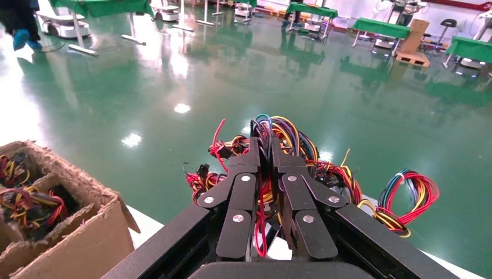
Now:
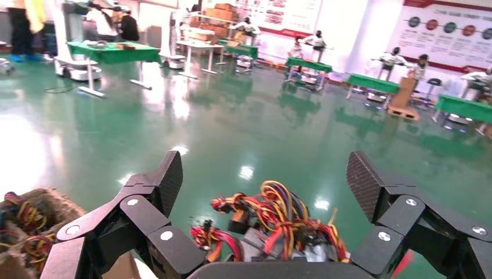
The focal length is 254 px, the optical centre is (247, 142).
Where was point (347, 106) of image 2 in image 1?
[352, 55]
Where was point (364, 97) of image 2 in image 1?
[371, 44]
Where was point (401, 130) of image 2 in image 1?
[409, 78]
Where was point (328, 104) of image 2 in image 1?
[332, 54]
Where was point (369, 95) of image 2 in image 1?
[377, 41]
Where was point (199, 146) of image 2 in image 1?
[200, 102]
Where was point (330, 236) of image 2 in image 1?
[344, 178]
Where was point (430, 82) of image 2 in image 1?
[444, 23]
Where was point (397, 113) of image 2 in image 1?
[405, 59]
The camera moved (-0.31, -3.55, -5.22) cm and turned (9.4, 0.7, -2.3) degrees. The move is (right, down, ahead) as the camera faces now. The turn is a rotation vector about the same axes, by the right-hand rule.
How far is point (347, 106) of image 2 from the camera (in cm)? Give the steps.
Same point in image 1: (352, 55)
Lens distortion: small
Corrected for the turn = (352, 55) rotated by (-9.4, -0.7, 2.3) degrees = (347, 104)
Parallax in y = 104 - 106 = -2 px, too small to triangulate
Estimated depth ≈ 368.0 cm
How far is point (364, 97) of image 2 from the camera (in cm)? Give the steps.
Same point in image 1: (371, 44)
Lens distortion: small
Corrected for the turn = (371, 44) rotated by (-9.4, -0.7, 2.3) degrees = (364, 94)
Parallax in y = 94 - 97 = -3 px, too small to triangulate
Estimated depth ≈ 424.0 cm
